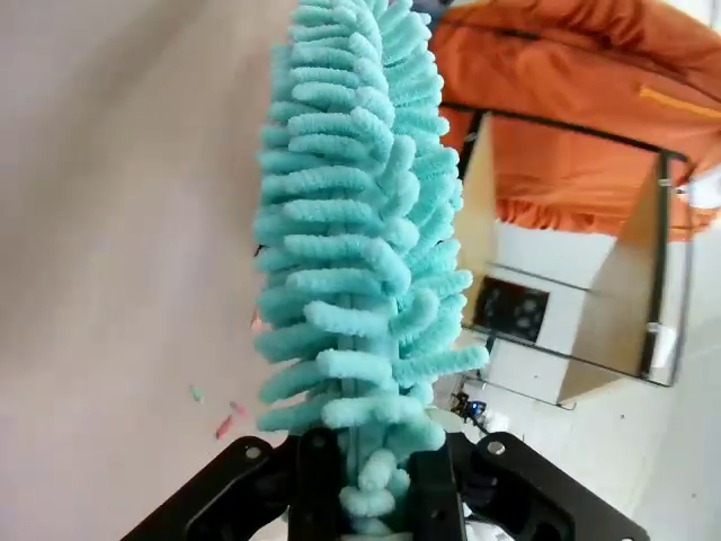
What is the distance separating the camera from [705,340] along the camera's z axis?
2.904m

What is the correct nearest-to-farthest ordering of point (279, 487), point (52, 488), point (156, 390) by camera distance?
point (279, 487) < point (52, 488) < point (156, 390)

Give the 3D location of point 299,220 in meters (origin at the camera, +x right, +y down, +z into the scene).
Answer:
(-0.020, -0.020, 0.113)

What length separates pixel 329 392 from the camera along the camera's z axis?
112mm

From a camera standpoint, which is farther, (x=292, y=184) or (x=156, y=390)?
(x=156, y=390)

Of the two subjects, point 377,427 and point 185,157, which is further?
point 185,157

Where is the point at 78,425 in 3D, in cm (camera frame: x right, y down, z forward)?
(-20.8, 9.6, 22.8)

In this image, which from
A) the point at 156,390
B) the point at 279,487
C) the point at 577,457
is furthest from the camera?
the point at 577,457

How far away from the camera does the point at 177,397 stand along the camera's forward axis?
0.322 m

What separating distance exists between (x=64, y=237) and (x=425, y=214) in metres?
0.217

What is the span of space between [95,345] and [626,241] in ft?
1.694

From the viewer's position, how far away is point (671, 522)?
7.289 feet

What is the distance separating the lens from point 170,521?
0.075 m

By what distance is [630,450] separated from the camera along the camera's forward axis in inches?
116.32

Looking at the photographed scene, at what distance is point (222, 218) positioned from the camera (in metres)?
0.328

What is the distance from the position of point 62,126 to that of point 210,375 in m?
0.255

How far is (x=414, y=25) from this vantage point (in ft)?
0.450

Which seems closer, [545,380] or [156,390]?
[156,390]

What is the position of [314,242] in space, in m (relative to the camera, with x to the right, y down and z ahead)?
(-0.015, -0.013, 0.111)

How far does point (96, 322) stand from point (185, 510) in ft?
0.701

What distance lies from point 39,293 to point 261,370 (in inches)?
10.85

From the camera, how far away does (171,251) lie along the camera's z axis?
28.7 centimetres

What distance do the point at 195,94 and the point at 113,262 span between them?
138 millimetres
